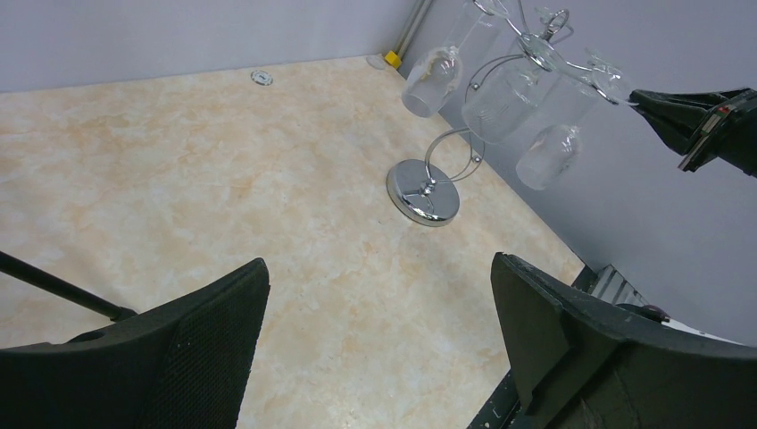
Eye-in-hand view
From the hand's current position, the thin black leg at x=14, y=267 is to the left.
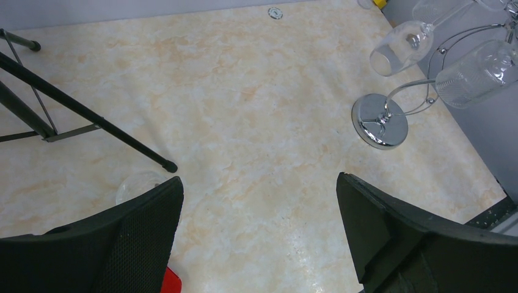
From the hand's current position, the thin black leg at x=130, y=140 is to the left.
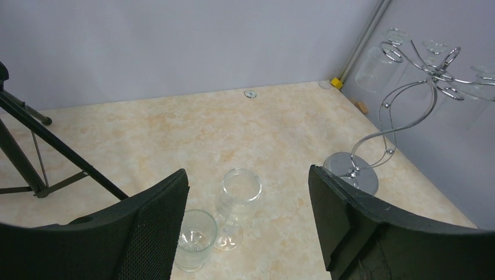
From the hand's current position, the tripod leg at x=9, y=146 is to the left.
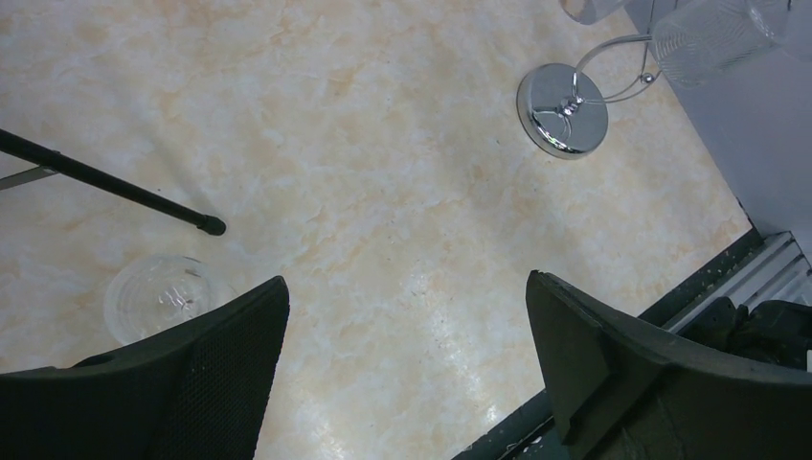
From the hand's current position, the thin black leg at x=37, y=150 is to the left.
